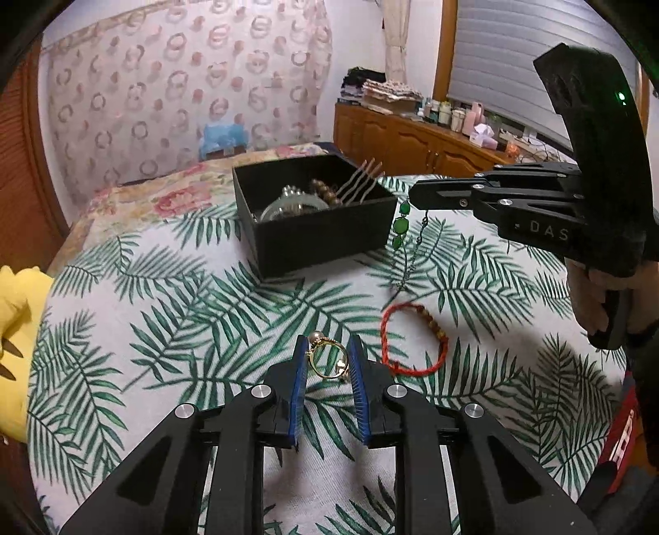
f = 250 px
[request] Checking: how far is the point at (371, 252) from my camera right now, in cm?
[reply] It's roughly 24.5 cm from the lens.
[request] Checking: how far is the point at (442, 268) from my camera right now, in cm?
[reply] It's roughly 23.7 cm from the lens.
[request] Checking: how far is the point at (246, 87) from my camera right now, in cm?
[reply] It's roughly 144.0 cm from the lens.
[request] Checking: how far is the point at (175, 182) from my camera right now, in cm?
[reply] It's roughly 100.5 cm from the lens.
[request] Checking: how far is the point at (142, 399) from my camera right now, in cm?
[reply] It's roughly 12.3 cm from the lens.
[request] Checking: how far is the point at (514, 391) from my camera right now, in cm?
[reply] It's roughly 14.5 cm from the lens.
